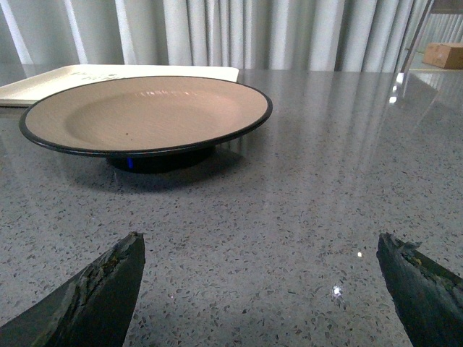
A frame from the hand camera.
the plate at (135, 117) left/right of gripper: left
